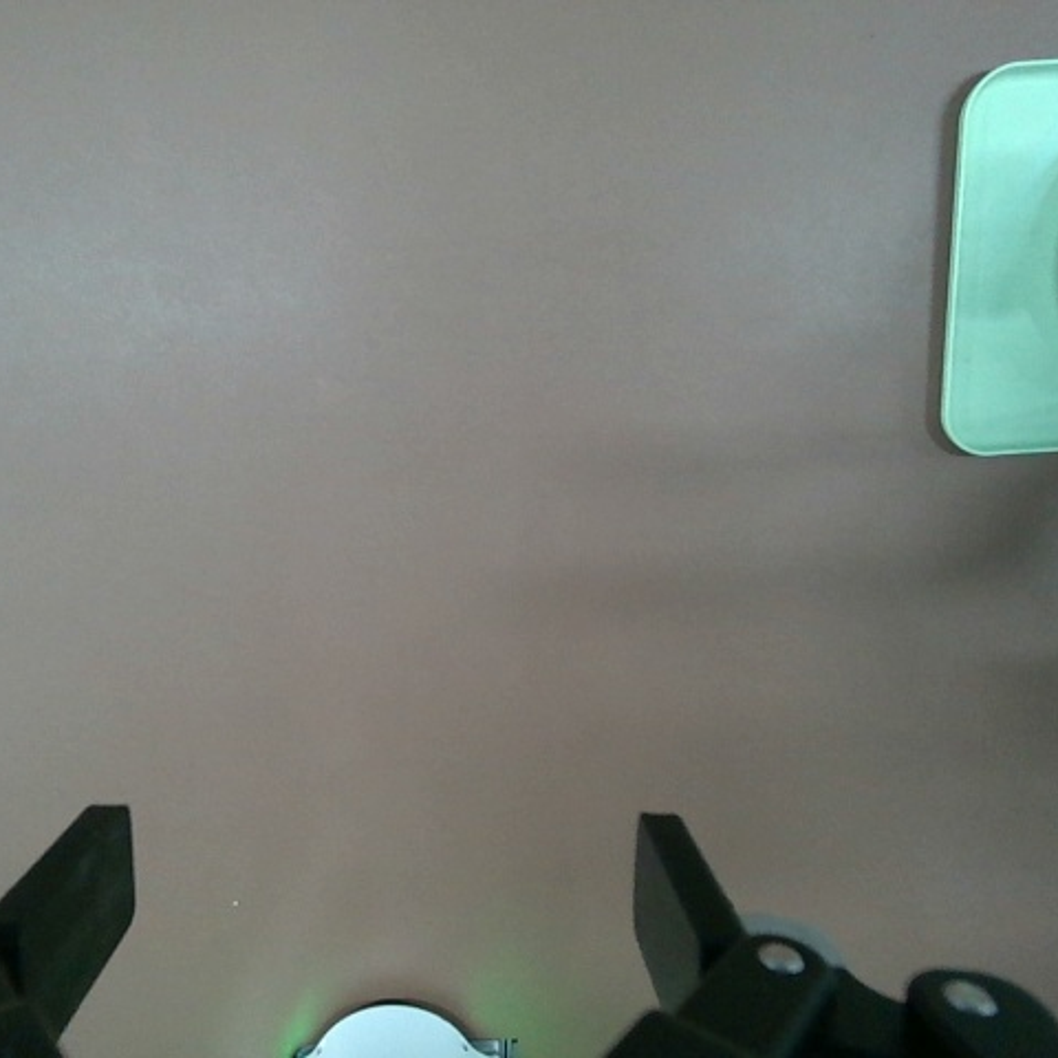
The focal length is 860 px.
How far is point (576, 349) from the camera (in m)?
0.62
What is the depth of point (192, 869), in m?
0.70
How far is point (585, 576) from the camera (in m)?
0.65
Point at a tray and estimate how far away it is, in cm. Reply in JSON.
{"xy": [1028, 386], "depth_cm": 62.3}
